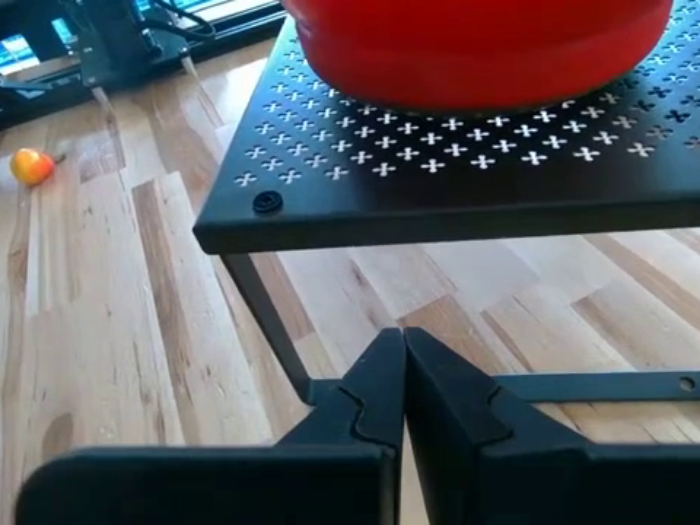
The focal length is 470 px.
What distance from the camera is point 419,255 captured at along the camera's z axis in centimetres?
31.0

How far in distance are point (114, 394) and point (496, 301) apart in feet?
0.75

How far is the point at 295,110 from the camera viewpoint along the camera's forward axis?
192 millimetres

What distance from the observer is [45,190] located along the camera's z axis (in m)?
0.44

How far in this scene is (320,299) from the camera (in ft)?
0.98

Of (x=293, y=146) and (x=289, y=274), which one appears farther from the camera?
(x=289, y=274)

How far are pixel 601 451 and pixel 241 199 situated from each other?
140 mm

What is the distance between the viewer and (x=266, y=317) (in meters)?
0.20

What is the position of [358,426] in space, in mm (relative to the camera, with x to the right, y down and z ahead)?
(1, 21, 62)

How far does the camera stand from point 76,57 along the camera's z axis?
0.62 m

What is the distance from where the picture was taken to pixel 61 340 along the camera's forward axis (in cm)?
31.3

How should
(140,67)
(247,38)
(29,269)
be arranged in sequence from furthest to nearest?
(247,38) > (140,67) > (29,269)

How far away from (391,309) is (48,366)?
8.57 inches

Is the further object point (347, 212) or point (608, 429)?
point (608, 429)

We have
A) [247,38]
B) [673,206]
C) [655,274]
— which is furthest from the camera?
[247,38]

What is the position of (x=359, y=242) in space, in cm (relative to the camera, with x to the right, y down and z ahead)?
(0.3, -0.6, 14.9)

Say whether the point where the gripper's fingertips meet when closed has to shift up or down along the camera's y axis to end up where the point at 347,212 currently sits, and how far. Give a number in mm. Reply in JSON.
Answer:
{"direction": "up", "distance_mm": 34}

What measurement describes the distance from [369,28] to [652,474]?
136 mm

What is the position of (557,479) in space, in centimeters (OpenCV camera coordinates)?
(1.7, 1.8, 3.9)

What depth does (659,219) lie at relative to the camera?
132mm

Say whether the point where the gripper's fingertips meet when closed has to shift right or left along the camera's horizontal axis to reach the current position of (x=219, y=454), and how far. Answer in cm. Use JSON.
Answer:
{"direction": "left", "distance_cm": 2.4}

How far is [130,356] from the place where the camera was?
0.29 meters

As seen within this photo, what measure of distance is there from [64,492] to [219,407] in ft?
0.78

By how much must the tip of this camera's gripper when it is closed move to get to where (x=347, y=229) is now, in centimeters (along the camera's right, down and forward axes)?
(-1.5, -2.8, 3.8)

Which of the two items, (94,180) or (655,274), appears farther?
(94,180)

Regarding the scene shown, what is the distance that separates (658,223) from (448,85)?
7.4cm

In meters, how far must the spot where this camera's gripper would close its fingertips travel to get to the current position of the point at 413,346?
0.02
